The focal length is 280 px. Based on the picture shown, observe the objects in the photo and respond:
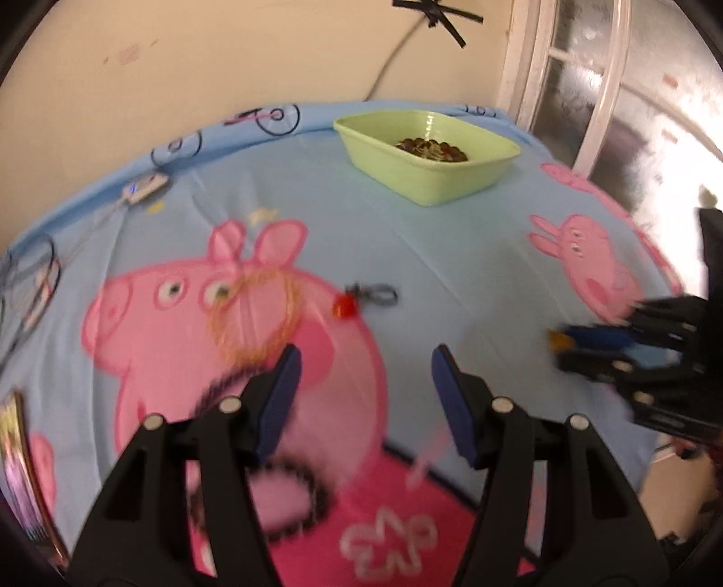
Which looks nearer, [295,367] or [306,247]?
[295,367]

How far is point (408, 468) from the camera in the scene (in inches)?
4.38

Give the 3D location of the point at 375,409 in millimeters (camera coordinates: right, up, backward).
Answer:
(5, -62, -131)

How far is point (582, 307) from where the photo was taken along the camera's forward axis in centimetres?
18.0

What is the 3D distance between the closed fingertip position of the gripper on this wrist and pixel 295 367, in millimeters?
36

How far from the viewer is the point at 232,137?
31.7 cm

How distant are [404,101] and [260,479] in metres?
0.554

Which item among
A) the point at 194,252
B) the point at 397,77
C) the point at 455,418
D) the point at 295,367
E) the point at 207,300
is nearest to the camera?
the point at 455,418

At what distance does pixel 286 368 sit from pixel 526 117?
0.764 m

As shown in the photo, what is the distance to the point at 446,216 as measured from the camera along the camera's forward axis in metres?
0.241

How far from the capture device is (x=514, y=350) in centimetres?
15.5

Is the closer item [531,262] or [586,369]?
[586,369]

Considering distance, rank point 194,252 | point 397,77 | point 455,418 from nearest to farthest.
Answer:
point 455,418 → point 194,252 → point 397,77

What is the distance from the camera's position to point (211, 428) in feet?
0.205

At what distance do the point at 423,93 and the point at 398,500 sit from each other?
0.601 meters

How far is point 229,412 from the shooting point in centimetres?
7.0

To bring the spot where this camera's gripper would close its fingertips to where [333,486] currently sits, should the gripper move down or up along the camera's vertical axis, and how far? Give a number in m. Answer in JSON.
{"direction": "down", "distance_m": 0.058}

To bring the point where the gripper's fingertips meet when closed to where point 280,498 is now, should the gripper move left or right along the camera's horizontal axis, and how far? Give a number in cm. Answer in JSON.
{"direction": "left", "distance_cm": 3.9}

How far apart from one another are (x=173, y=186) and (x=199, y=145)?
73 mm

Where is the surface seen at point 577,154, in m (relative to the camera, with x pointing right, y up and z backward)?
(0.496, 0.308, -0.452)

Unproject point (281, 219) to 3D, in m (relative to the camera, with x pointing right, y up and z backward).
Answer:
(-0.071, 0.057, -0.227)

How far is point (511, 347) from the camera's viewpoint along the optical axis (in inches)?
6.15

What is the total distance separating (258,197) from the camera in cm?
25.0

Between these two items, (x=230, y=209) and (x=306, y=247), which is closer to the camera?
(x=306, y=247)

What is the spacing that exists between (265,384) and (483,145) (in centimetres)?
35.2

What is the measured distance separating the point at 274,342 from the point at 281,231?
4.01 inches

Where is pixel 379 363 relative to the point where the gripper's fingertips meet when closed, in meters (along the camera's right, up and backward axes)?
(0.008, -0.007, -0.017)
